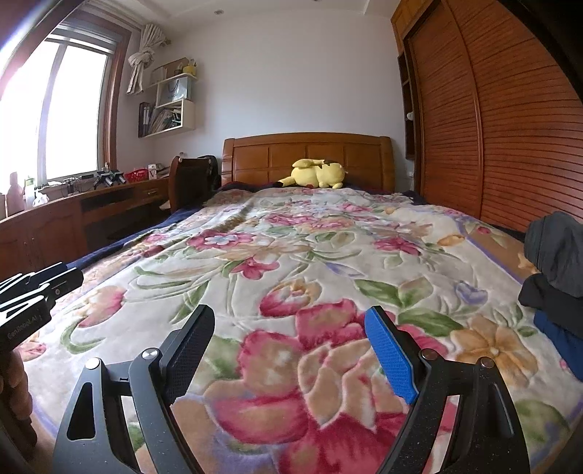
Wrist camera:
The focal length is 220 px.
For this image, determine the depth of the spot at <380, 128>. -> 1.71 metres
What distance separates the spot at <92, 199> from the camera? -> 1.04 metres
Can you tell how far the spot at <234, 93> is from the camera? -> 1.81 metres
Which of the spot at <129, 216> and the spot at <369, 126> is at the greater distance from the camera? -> The spot at <369, 126>
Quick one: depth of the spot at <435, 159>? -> 1.11 metres
